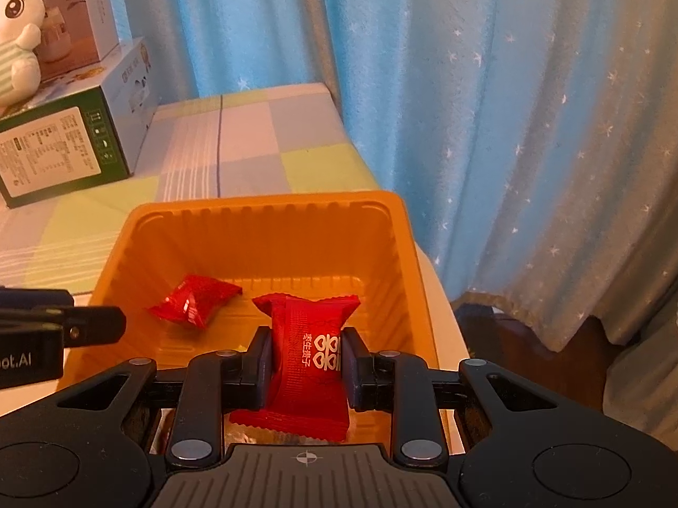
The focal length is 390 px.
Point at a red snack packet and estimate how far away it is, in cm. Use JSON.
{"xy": [194, 300], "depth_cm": 27.0}
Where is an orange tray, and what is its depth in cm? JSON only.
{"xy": [255, 203], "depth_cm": 29.1}
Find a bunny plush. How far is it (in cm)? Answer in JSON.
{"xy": [8, 32], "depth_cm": 32.3}
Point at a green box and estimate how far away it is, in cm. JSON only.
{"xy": [61, 148], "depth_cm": 40.0}
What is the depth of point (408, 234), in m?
0.257
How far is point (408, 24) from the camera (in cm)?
59.6
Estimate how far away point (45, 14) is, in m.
0.354
